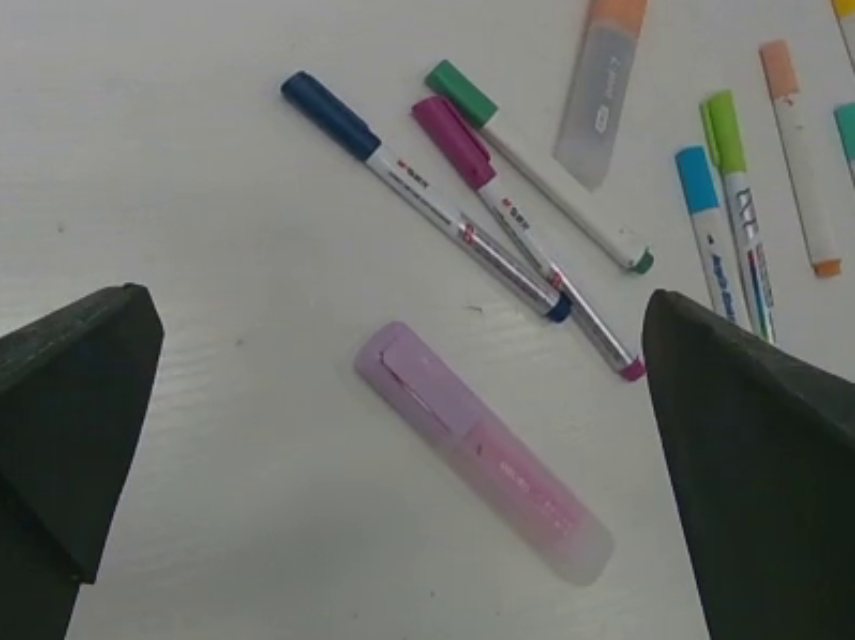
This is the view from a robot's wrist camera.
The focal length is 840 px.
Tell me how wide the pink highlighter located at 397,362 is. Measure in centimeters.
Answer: 2.3 centimeters
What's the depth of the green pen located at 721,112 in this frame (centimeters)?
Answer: 39.5 centimeters
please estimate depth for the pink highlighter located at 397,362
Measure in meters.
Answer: 0.286 meters
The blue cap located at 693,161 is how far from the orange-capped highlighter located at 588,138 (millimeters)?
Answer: 60 millimeters
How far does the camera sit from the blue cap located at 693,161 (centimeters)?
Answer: 38.0 centimeters
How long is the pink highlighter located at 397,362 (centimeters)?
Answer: 12.0 centimeters
